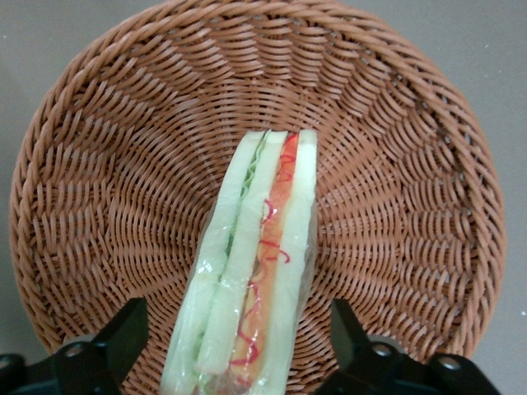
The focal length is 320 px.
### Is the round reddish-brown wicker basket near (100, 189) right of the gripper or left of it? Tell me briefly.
Pretty sure it's left.

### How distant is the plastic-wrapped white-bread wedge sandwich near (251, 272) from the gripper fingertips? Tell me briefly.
It measures 2.9 cm.

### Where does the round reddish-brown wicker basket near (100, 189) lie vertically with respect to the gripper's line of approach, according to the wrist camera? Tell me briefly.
Looks like 4.9 cm up.

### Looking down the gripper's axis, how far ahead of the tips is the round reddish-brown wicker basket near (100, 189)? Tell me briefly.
7.6 cm.

